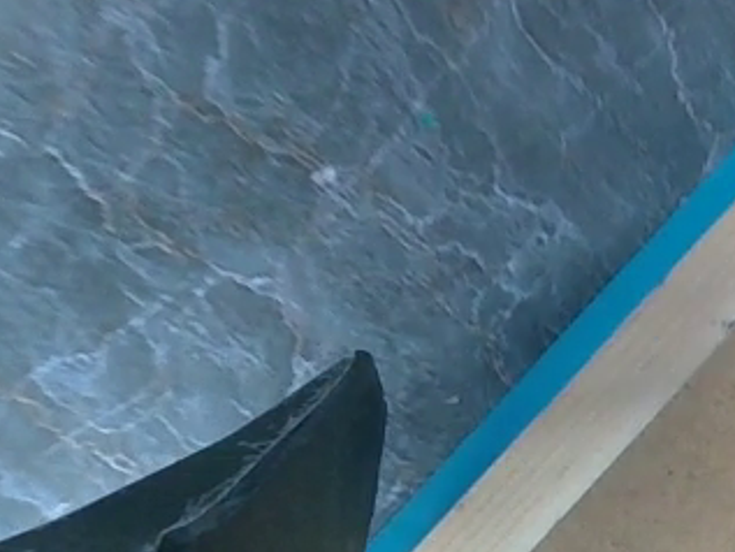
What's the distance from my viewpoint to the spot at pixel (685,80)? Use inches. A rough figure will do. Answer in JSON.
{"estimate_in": 6}
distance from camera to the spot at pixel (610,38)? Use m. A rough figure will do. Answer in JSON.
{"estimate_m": 0.16}
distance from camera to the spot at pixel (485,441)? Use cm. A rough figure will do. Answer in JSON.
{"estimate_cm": 17}
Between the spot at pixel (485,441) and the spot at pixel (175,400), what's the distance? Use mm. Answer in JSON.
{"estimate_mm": 51}
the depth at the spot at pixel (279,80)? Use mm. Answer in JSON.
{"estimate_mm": 165}
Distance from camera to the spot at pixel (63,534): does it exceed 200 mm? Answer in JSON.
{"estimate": false}
